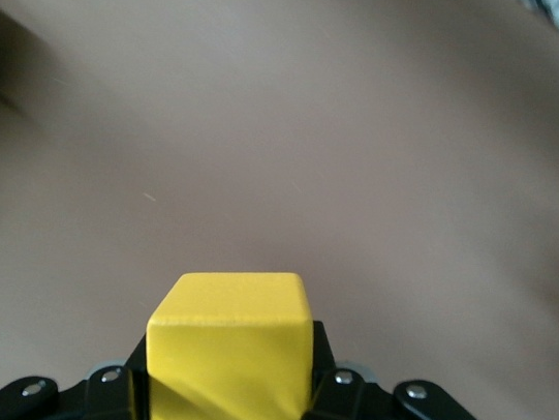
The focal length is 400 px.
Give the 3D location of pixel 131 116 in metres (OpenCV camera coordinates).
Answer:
(-0.187, -0.119, 0.497)

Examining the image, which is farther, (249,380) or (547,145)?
(547,145)

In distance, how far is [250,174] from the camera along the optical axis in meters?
0.50

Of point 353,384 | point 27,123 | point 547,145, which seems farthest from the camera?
point 27,123

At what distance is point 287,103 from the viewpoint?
48.3cm

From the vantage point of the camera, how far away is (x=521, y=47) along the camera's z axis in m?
0.46

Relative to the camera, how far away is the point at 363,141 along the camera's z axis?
0.48 meters

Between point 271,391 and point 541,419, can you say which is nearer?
point 271,391

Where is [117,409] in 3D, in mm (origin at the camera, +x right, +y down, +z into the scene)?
(-42, 51, 102)

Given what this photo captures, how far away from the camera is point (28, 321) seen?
55.0 centimetres

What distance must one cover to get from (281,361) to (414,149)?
41.0 cm

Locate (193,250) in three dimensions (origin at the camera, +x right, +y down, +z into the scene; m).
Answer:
(-0.112, 0.053, 0.519)

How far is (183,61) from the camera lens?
1.582ft

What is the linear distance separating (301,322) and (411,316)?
432 mm

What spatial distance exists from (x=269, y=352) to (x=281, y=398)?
0.02m

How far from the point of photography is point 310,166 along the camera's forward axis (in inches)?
19.40

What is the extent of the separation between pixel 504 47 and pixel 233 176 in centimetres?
35.1

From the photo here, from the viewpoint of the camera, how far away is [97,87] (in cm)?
49.4

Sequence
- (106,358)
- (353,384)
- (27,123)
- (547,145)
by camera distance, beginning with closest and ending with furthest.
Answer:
(353,384) < (547,145) < (27,123) < (106,358)

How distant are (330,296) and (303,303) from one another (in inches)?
15.35

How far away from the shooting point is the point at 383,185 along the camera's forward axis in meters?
0.49

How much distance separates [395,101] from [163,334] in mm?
427
